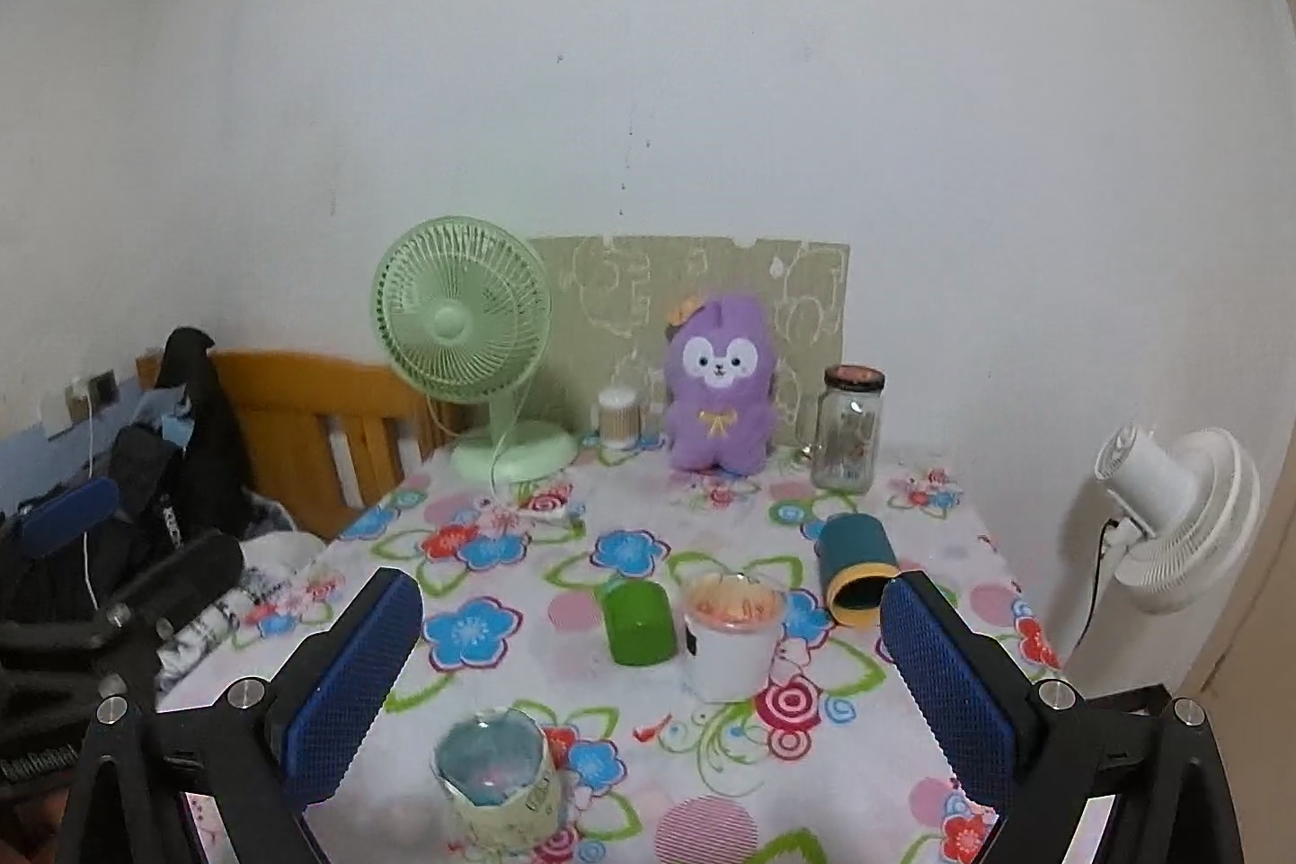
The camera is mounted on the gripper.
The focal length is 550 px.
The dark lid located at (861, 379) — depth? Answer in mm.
581 millimeters.
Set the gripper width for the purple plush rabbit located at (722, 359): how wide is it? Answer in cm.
13 centimeters.
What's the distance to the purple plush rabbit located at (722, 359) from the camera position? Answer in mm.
666 millimeters.
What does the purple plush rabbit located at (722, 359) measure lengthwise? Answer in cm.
21 centimeters.
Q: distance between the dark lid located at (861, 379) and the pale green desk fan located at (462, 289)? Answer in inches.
17 inches.
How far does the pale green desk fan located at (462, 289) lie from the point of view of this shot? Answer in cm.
55 centimeters.
